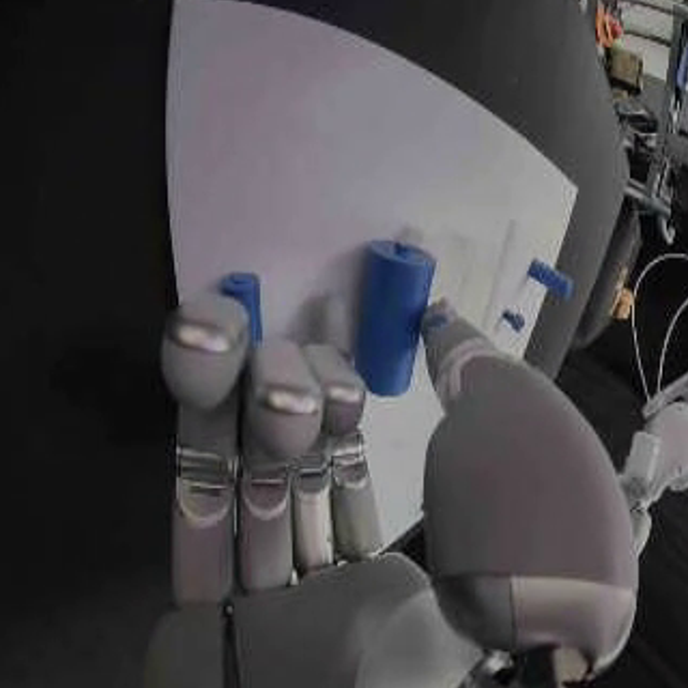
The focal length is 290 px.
**Please determine how far apart point [332, 181] and point [566, 140] are. Answer in cm.**
25.4 cm

**If I'm looking through this camera, how far away is point [222, 241] (cm)?**
10.1 cm

**In terms of depth, which comes first from the camera: point [235, 269] or point [437, 213]?**
Point [235, 269]

**For this image, determine the depth of point [566, 140]. Answer in cm.**
20.2 cm

**From point [388, 441], how far is point [437, 213] (cm)?**
13.7 cm

**Depth-wise, point [388, 441] or point [476, 87]: which comes first?**
Point [476, 87]

